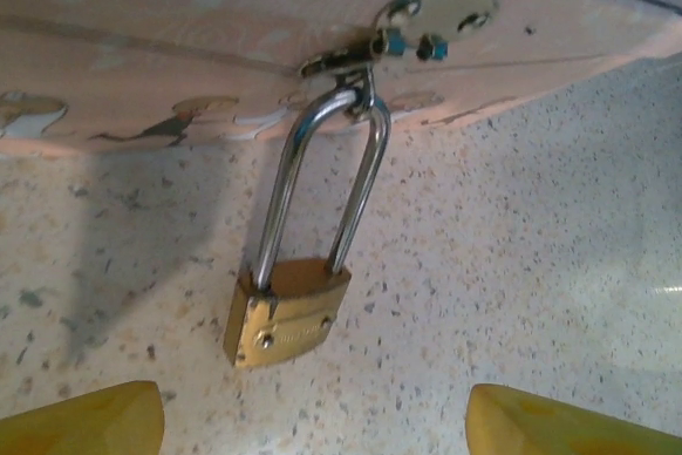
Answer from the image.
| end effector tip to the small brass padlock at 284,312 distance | 24mm |
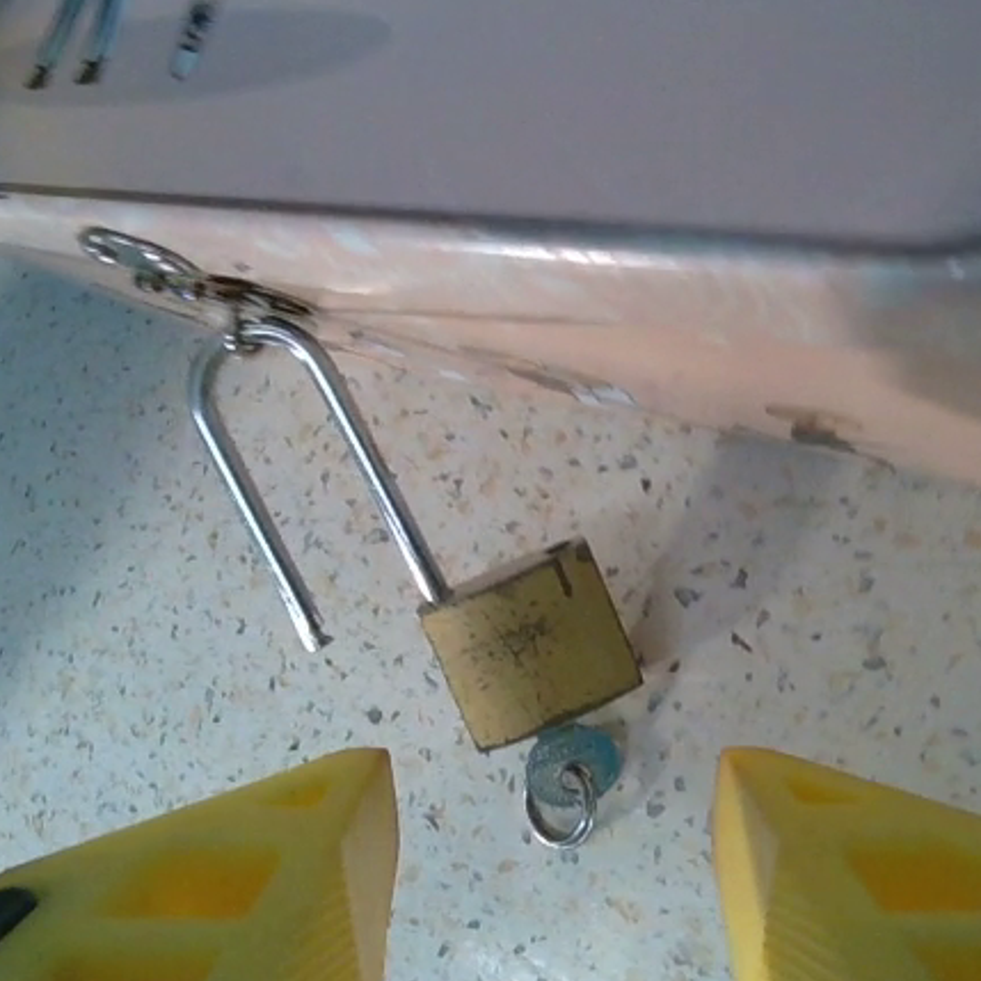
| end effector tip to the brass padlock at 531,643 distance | 47mm |
